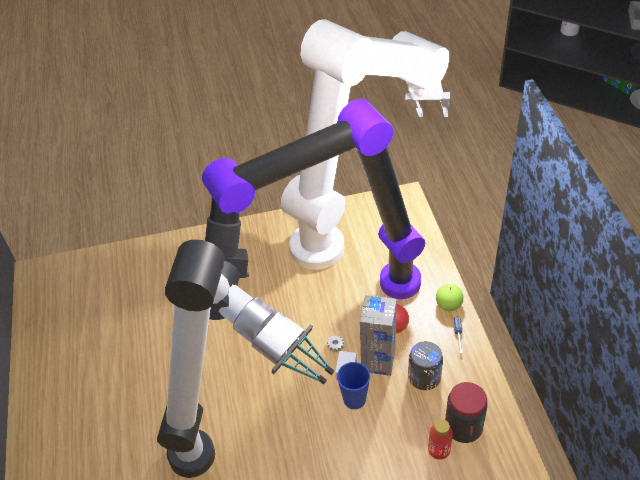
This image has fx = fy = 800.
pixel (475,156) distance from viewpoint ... 3.19 metres.
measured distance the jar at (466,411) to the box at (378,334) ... 0.24 metres.
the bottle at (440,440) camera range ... 1.63 metres.
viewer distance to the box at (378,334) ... 1.71 metres.
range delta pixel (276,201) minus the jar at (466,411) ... 1.47 metres.
